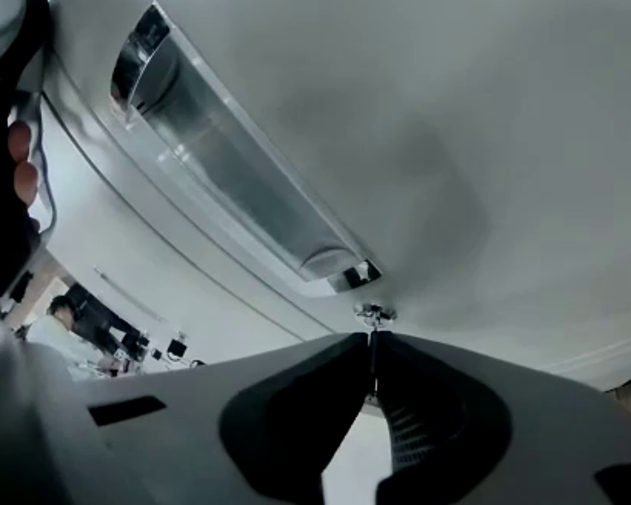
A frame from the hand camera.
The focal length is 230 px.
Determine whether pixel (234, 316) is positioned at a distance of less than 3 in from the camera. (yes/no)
No.
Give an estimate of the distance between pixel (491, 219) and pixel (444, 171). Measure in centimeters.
About 2.5 cm.
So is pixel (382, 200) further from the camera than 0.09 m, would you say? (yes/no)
No.
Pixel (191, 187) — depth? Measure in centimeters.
About 9.1 cm.
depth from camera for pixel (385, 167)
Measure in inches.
About 2.3 in.
